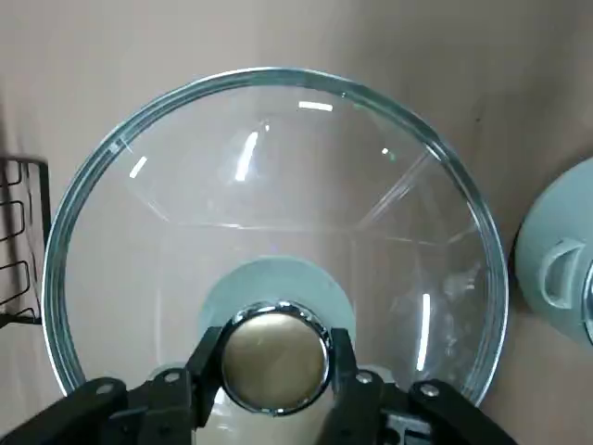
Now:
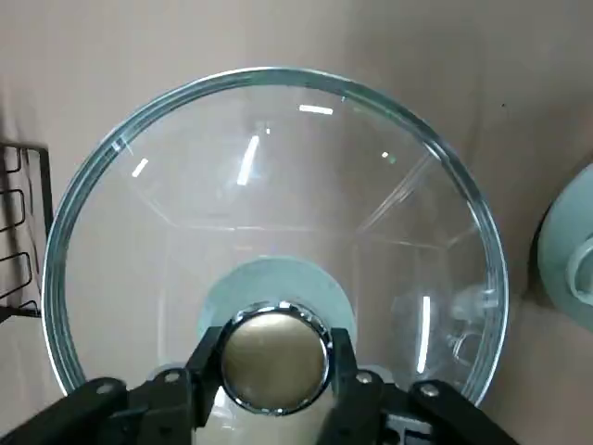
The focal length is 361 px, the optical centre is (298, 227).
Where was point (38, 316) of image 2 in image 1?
[35, 323]
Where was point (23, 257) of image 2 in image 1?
[22, 265]
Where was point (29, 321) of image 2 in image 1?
[26, 327]
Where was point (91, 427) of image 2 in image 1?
on the gripper
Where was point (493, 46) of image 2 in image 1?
[466, 64]
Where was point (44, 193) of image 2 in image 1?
[43, 204]
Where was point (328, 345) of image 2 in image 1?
moved
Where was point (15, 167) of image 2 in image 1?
[16, 179]
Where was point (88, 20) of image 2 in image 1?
[86, 43]
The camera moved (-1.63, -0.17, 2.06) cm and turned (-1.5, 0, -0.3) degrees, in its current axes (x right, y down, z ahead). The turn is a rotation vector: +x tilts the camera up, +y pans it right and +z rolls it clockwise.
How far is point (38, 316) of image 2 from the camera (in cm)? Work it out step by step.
Match in image 1: (35, 323)
Lens distortion: small
Without the rotation = (35, 323) rotated by (1.5, 0, 0.3) degrees = (36, 312)
Disparity in y = 312 - 316 = -4 px, too small to triangulate
Estimated depth ≈ 48.2 cm
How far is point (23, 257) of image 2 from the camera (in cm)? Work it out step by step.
Match in image 1: (22, 265)
Lens distortion: small
Without the rotation = (22, 265) rotated by (1.5, 0, 0.3) degrees = (22, 254)
Disparity in y = 254 - 257 = -3 px, too small to triangulate
Estimated depth ≈ 46.0 cm
